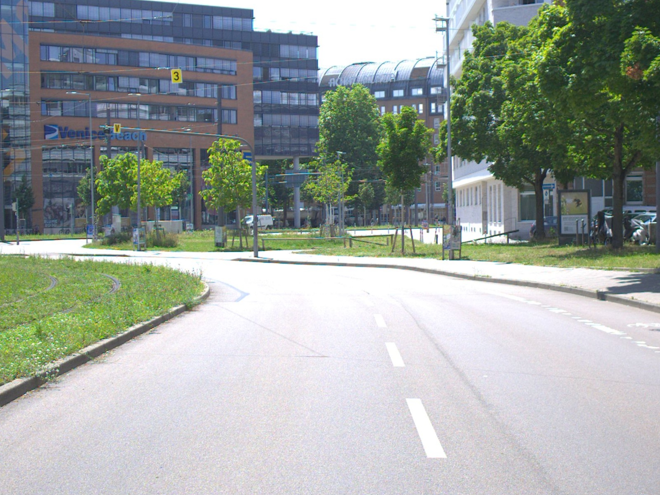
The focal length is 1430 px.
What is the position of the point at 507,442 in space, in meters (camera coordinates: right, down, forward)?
(1.28, 1.40, 10.33)

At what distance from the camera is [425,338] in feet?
64.7

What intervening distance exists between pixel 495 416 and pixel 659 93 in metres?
22.5

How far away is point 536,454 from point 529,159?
52.4 metres

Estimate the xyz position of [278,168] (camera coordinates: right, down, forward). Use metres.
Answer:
(-2.79, -4.20, 77.13)

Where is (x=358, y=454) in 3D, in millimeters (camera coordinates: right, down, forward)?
(191, 1392, 9700)

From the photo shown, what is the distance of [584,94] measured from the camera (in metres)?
32.2

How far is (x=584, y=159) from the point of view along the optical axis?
54339mm

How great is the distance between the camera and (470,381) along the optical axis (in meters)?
14.3

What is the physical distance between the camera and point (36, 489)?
8345 millimetres

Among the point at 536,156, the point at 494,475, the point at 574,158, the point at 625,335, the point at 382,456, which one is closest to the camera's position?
the point at 494,475

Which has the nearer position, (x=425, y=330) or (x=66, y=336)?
(x=66, y=336)

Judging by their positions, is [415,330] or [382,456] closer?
[382,456]

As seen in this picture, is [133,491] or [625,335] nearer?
[133,491]

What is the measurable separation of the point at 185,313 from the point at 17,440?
12.7m

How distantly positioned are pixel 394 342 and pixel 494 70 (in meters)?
51.5

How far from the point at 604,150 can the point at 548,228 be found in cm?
1847

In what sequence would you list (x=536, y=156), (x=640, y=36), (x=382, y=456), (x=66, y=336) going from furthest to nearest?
(x=536, y=156) → (x=640, y=36) → (x=66, y=336) → (x=382, y=456)

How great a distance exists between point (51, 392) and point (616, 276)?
83.9ft

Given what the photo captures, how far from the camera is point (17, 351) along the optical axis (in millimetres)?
15525

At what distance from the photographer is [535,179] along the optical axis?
237 ft

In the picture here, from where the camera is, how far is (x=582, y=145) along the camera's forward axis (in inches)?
2123

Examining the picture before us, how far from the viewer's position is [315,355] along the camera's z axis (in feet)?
55.7
